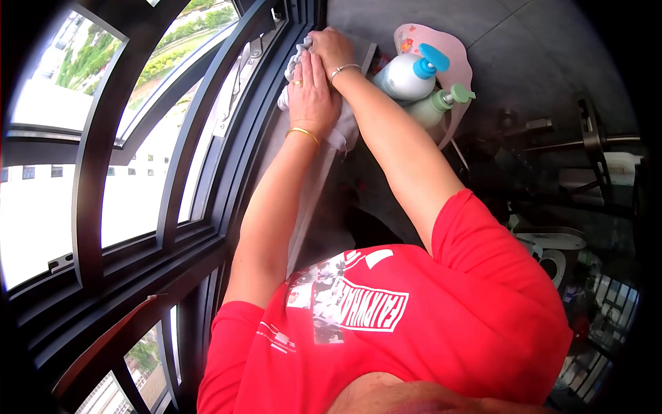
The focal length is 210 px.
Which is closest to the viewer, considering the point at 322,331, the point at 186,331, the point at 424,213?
the point at 322,331

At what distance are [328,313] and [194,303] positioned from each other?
1.058 feet

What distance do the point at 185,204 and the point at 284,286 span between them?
27.7 cm

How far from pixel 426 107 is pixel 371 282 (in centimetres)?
29.6

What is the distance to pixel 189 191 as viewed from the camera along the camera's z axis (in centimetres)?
36.6

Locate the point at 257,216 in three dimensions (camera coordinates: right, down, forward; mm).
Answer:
(-87, 5, 277)

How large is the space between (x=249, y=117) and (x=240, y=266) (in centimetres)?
25.9

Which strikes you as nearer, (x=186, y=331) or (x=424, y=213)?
(x=424, y=213)

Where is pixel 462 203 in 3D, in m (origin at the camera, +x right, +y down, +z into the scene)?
(0.141, -0.009, 0.183)

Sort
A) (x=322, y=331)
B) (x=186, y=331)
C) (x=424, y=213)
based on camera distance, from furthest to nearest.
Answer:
(x=186, y=331)
(x=424, y=213)
(x=322, y=331)

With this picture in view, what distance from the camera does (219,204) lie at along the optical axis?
0.362m

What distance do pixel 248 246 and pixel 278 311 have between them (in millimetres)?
91

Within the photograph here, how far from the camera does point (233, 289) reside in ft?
0.765

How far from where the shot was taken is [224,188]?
0.359 m

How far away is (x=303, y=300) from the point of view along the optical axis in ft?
0.784

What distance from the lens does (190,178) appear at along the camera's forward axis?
0.367 metres

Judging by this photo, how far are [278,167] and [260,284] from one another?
0.168m

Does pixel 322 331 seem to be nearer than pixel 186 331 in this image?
Yes

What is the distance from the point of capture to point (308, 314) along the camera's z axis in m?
0.220

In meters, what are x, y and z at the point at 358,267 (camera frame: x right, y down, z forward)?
(0.045, 0.071, 0.267)

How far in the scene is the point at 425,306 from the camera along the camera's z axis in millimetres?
160

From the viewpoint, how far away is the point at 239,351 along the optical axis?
0.164 m
